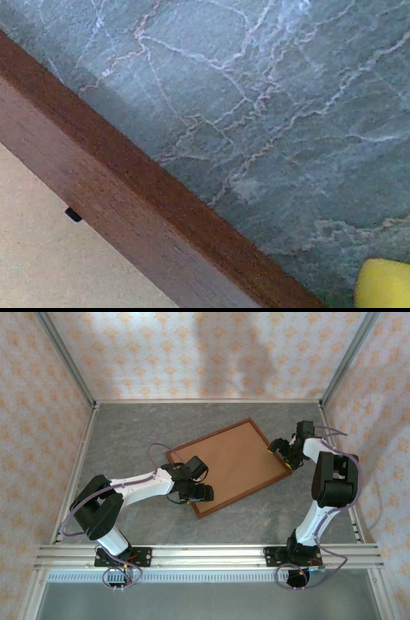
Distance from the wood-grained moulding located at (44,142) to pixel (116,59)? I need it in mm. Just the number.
26
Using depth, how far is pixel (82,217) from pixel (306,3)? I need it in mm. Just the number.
70
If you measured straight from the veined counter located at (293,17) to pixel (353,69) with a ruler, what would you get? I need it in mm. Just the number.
15
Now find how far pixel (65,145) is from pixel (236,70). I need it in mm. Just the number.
41
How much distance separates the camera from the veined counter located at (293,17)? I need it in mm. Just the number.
88
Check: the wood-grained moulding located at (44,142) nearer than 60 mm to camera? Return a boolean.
False
